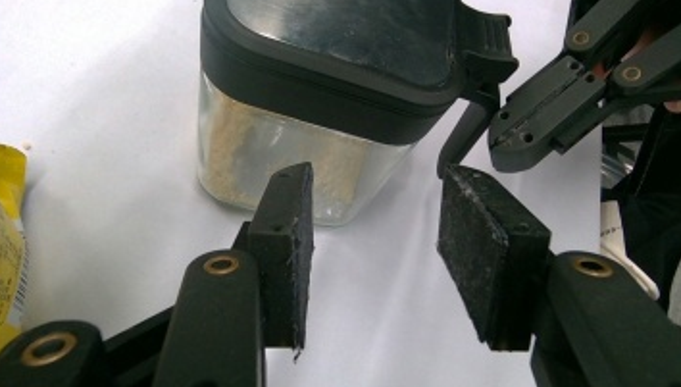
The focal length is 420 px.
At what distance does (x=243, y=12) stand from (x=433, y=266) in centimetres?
13.3

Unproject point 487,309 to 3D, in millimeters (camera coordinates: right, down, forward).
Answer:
(28, 22, 79)

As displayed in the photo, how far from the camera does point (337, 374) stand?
0.506 ft

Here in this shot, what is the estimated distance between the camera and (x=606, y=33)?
138 mm

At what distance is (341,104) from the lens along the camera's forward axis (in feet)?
0.368

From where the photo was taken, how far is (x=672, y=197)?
305 mm

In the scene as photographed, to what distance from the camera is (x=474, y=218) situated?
8.6cm

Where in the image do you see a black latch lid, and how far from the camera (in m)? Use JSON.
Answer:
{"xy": [333, 20], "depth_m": 0.112}

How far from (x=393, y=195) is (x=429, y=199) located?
20 millimetres

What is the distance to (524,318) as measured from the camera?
0.255 feet

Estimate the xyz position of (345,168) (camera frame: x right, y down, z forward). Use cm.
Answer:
(0.2, -0.8, 14.0)

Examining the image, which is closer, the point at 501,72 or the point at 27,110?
the point at 501,72

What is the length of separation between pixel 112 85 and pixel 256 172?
0.293 ft

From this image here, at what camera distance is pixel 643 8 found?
0.142m

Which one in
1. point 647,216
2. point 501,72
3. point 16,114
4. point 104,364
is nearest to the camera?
point 104,364

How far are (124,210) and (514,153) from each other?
14.4 centimetres

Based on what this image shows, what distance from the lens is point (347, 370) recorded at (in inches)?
6.14

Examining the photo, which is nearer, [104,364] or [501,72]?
[104,364]
